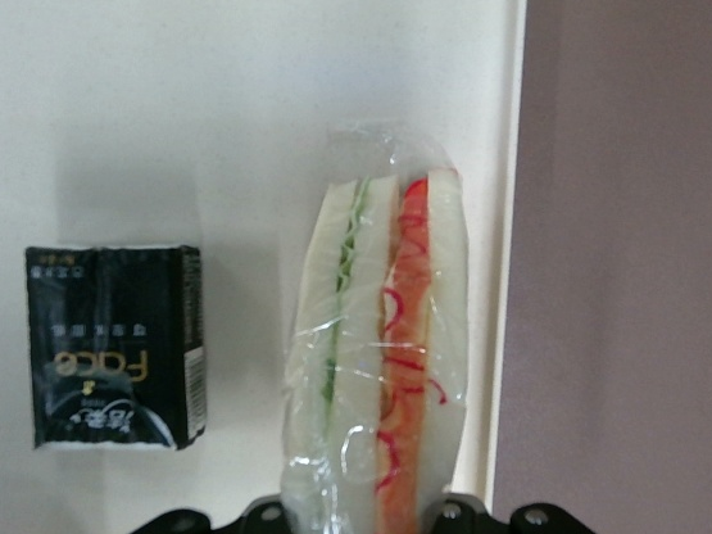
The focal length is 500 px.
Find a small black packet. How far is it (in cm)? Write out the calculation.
Location: (113, 347)
Edges: (115, 248), (117, 444)
Size in the image = sqrt((117 - 115)^2 + (444 - 248)^2) = 196 px
Real size ≈ 6.8 cm
Distance = focal length * real size / size in the image = 500 * 6.8 / 196 = 17.3 cm
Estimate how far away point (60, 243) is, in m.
0.193
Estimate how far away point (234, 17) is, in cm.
19.2
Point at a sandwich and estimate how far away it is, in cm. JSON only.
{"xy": [381, 362], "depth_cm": 12.8}
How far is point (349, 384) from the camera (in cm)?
12.6
